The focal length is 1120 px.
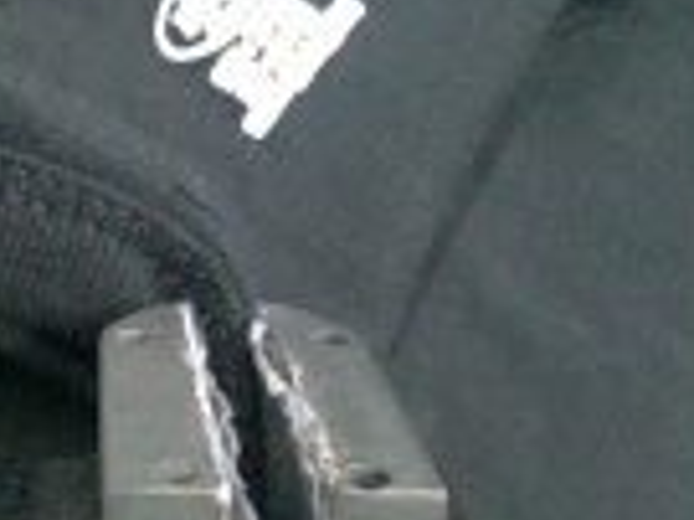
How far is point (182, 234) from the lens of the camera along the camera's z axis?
0.110 meters

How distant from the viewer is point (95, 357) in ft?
0.363

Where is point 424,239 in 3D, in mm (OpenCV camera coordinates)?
(10, -3, 169)

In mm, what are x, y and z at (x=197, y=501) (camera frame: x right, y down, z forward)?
(-10, 17, 76)

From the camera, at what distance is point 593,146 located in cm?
21.8

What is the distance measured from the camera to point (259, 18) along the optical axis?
0.165 m

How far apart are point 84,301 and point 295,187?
0.174ft

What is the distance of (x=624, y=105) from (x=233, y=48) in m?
0.095

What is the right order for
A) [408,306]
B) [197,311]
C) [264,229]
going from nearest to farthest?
1. [197,311]
2. [264,229]
3. [408,306]

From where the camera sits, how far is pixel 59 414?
0.109 metres

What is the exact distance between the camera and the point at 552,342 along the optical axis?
192 millimetres

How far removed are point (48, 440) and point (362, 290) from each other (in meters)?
0.060

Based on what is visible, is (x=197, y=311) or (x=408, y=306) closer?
(x=197, y=311)

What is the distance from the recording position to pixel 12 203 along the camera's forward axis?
0.100 m

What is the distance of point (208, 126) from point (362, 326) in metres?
0.034

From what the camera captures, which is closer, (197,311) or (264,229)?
(197,311)

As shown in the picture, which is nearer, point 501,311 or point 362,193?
point 362,193

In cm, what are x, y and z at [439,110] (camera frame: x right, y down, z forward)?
(1.3, -2.2, 17.7)

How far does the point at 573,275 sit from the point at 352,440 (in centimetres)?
12.3

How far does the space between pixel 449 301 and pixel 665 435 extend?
43mm

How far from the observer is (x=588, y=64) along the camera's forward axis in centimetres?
22.8

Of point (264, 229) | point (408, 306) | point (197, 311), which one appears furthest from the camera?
point (408, 306)

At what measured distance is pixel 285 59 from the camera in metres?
0.164
